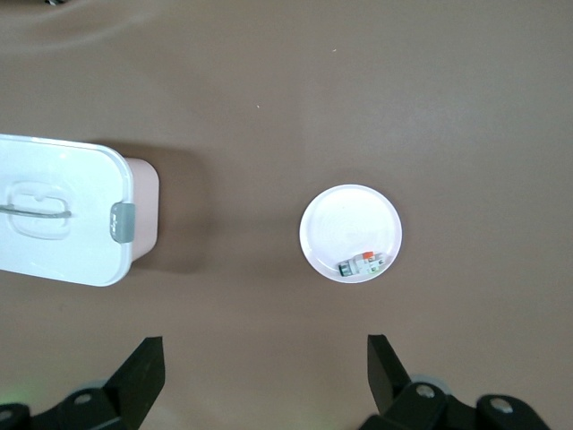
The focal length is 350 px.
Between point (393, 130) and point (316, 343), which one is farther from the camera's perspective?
point (316, 343)

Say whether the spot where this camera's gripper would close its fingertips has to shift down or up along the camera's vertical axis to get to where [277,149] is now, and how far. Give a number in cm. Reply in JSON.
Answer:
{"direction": "up", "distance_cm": 18.6}

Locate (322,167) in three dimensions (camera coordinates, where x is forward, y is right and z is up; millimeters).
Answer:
(643, 64, 91)

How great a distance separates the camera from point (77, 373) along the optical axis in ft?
2.67

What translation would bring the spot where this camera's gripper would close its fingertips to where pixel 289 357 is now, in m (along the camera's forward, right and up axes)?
(0.549, 0.013, -0.232)

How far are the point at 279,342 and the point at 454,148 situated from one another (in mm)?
499

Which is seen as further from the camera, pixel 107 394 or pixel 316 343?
pixel 316 343

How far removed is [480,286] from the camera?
62.7cm

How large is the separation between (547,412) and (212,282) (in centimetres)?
68.2

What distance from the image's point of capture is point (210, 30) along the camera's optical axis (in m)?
0.64

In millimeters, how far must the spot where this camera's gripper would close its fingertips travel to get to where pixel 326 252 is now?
504

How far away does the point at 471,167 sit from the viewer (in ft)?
1.97

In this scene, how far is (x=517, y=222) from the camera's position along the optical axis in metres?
0.60

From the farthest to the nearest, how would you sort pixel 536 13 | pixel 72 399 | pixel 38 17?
pixel 38 17 → pixel 536 13 → pixel 72 399

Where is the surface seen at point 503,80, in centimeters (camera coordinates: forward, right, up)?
(57.1, 35.8, 22.7)

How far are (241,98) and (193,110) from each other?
3.85 inches

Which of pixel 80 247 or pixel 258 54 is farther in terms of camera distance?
pixel 258 54

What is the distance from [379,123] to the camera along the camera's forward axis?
615 millimetres

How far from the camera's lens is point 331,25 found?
1.979ft

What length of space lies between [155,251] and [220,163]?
236 millimetres

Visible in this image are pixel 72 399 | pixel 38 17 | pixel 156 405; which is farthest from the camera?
pixel 156 405

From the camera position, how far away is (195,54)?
65.1cm

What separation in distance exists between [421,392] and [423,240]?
0.57m

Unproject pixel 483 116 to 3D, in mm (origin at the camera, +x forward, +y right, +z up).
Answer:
(585, 332, 169)

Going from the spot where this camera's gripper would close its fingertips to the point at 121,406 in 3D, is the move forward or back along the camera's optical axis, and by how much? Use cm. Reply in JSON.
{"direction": "back", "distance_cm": 5.2}

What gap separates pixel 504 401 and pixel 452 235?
0.58m

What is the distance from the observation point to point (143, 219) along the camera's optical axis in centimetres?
62.9
